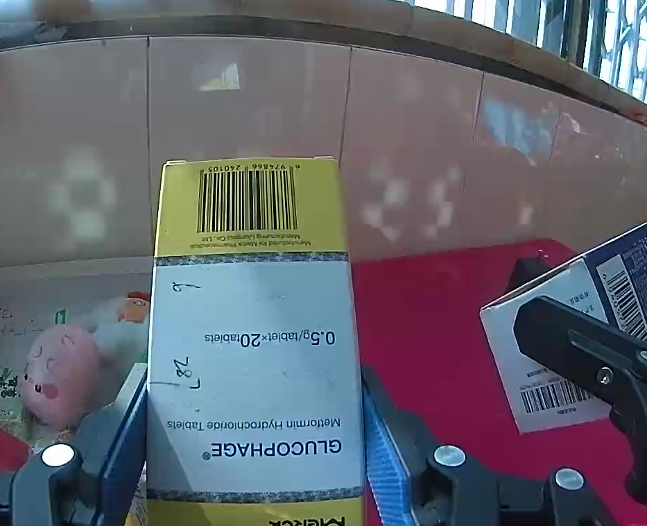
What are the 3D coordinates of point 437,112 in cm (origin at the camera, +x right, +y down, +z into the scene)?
(14.0, -17.7, 47.8)

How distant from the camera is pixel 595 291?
107mm

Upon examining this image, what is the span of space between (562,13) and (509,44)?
0.277 meters

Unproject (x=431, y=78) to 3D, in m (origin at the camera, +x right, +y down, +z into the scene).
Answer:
(0.131, -0.209, 0.452)

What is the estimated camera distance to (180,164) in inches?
5.02

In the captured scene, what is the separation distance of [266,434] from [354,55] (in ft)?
1.298

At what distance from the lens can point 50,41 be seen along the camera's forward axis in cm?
27.3

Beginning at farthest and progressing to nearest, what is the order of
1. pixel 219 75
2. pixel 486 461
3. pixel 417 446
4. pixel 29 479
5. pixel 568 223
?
pixel 568 223 → pixel 219 75 → pixel 486 461 → pixel 417 446 → pixel 29 479

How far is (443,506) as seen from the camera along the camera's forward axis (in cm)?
7.3

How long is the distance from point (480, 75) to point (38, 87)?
1.617ft

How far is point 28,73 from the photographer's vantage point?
27.1 centimetres

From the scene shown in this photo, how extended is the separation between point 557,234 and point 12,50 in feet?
2.791

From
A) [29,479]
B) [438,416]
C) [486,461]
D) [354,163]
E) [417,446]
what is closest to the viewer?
[29,479]

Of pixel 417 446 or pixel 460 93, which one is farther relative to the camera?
pixel 460 93

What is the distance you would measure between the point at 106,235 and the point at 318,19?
316mm

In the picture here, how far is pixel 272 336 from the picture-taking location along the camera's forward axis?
11.0 centimetres

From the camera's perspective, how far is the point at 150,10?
1.055 ft

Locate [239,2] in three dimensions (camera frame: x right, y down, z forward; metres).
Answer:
(-0.071, -0.250, 0.350)

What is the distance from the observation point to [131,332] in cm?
27.3

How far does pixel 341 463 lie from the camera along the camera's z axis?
3.89 inches

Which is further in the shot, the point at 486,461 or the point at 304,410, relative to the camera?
the point at 486,461

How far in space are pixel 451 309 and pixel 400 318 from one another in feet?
0.224

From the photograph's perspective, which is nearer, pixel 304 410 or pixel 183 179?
pixel 304 410
